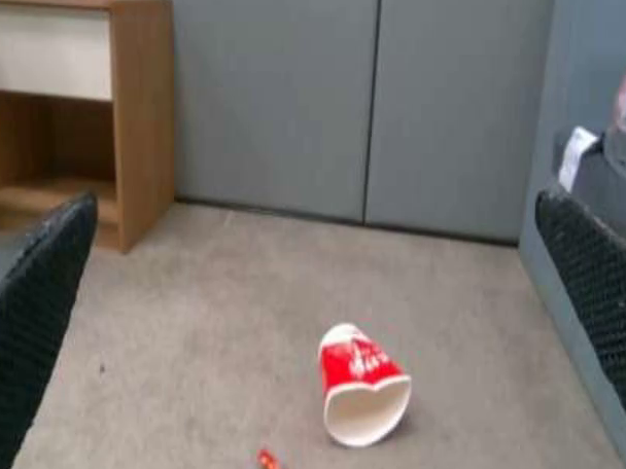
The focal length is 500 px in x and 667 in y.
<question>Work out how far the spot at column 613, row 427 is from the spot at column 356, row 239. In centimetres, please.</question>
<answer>Straight line: 66.0 centimetres.</answer>
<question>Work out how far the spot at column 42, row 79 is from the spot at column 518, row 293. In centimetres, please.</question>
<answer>Straight line: 109.9 centimetres.</answer>
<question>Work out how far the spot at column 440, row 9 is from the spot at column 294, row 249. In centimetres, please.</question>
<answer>Straight line: 56.3 centimetres.</answer>
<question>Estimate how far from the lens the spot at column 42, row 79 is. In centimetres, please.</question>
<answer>I'd say 102.0 centimetres.</answer>
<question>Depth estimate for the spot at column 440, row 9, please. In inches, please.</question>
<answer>The depth is 48.1 inches.</answer>
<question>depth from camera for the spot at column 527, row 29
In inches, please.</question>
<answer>47.9 inches from the camera.</answer>
